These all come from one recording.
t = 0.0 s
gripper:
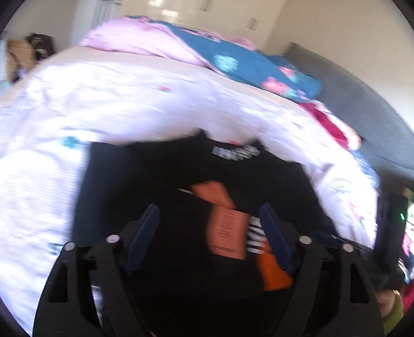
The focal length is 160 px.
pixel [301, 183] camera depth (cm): 31
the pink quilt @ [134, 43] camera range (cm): 66
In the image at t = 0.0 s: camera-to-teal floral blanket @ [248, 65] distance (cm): 78
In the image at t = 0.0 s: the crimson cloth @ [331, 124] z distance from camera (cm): 90
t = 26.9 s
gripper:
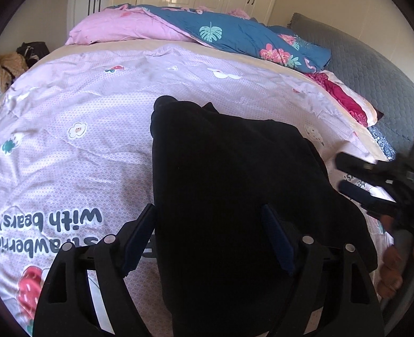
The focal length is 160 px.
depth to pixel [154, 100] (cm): 24
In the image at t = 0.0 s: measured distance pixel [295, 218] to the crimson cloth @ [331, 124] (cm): 107
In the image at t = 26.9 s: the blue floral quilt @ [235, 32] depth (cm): 59
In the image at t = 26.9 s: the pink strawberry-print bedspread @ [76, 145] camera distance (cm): 17
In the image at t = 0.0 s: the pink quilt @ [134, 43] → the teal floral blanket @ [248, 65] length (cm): 67
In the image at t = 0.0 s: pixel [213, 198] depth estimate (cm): 22
